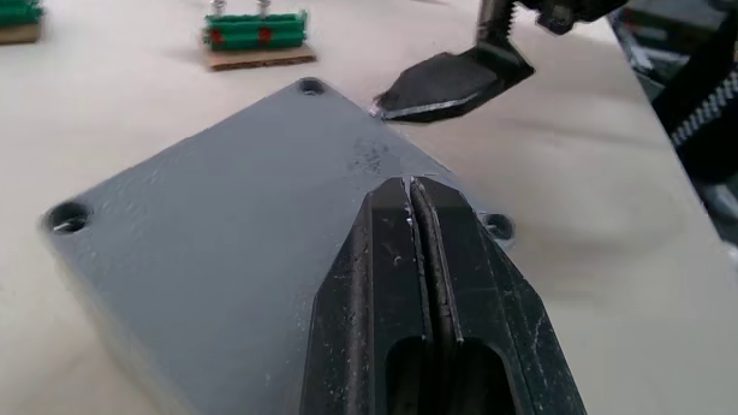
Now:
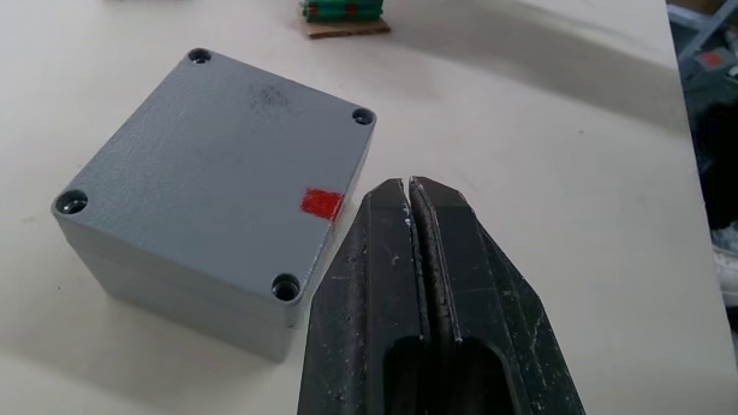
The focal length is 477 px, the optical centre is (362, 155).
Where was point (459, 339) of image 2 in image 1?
on the gripper
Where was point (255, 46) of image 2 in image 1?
[144, 90]
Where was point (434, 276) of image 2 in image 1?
on the gripper
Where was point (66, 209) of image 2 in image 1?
on the gripper
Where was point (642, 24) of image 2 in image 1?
hidden
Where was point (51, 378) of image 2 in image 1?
out of view
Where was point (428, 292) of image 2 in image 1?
on the gripper
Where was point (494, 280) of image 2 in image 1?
on the gripper
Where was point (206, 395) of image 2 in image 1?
out of view
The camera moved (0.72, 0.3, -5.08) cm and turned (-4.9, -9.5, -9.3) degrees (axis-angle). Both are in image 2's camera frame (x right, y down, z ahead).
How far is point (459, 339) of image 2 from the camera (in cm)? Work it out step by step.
Same point in image 1: it moves with the camera, so can't triangulate
Depth by eye ≈ 5.8 cm
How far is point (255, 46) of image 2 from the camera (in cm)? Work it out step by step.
Same point in image 1: (144, 90)
Lens distortion: small
Corrected for the turn = (144, 90) rotated by (4.9, 9.5, 9.3) degrees = (246, 26)
Disparity in y = 26 − 46 = -20 px
Pixels from centre = 26 − 155 = -129 px
Depth = (focal length × move down − pixels from centre × move ahead) ÷ disparity = (477 × 0.3 − (-129) × (-5.08)) ÷ (-20) = (143.1 − 655.32) ÷ (-20) = -512.22 ÷ (-20) = 25.6 cm
